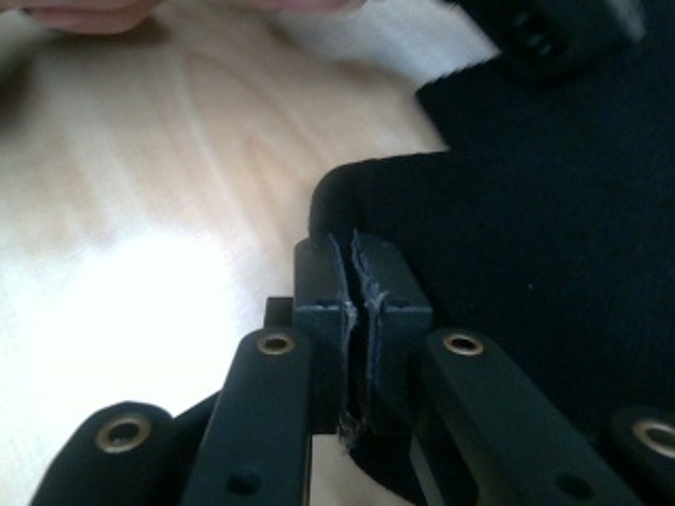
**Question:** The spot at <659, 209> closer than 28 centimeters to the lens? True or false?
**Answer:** true

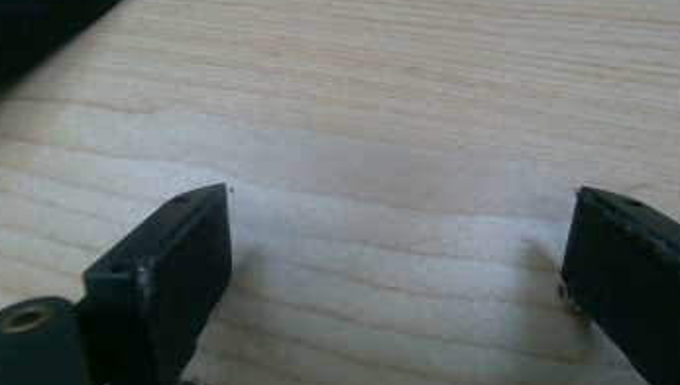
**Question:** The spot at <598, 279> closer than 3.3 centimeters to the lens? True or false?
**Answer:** false

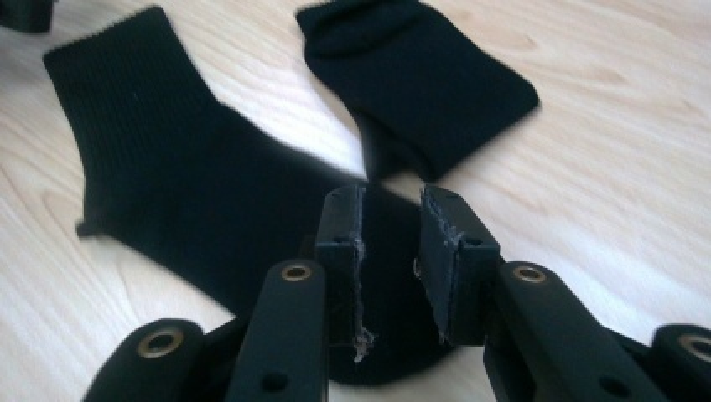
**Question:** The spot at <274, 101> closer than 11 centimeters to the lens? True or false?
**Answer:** false

